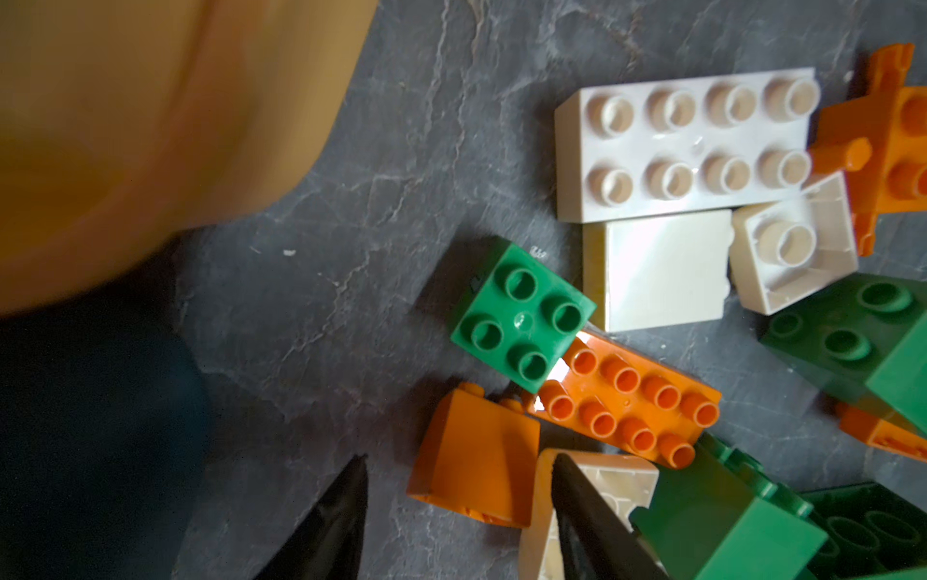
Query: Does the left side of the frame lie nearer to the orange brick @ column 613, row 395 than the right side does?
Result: no
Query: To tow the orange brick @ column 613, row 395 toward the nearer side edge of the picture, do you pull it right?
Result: yes
